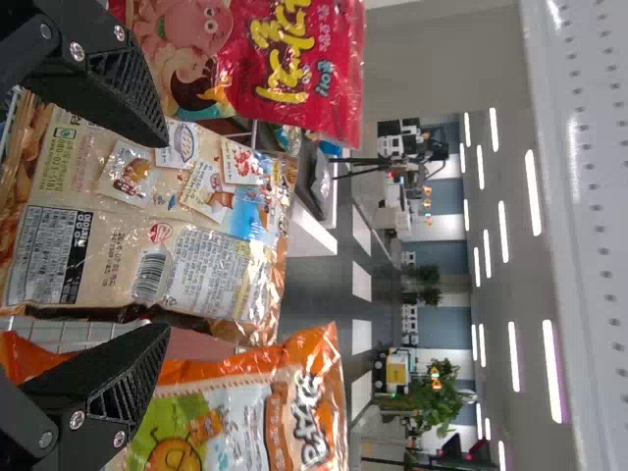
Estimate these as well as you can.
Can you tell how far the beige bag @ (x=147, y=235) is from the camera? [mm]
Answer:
Approximately 253 mm.
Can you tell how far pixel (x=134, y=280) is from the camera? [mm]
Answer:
Approximately 250 mm.
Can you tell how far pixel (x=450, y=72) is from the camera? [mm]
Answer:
Approximately 1896 mm.
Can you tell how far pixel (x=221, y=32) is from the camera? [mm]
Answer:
Approximately 304 mm.
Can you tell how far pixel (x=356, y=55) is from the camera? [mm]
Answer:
Approximately 355 mm.
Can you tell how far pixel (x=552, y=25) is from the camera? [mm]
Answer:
Approximately 319 mm.
